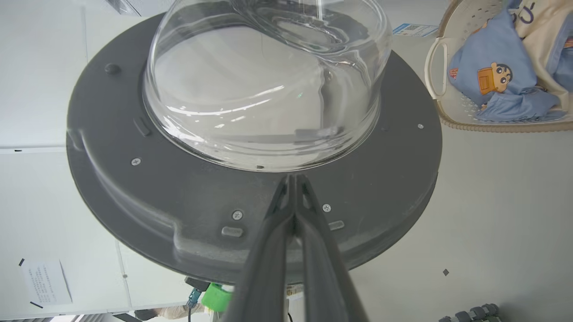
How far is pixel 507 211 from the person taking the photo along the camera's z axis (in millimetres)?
435

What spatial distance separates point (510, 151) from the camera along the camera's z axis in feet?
1.419

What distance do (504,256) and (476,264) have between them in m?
0.072

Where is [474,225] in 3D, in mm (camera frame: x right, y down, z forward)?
(453, 118, 510)

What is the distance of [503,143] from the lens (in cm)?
44.8

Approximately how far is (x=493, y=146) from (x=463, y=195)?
140mm

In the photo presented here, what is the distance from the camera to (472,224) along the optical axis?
51.7cm

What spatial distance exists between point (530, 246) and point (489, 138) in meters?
0.238

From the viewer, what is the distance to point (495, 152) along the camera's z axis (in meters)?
0.466

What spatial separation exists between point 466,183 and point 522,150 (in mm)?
146

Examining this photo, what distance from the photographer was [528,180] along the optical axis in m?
0.396

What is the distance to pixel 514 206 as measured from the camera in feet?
1.380

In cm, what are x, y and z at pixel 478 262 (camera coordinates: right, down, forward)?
(44.8, 20.1, 49.0)

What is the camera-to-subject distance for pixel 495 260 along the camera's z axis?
451mm
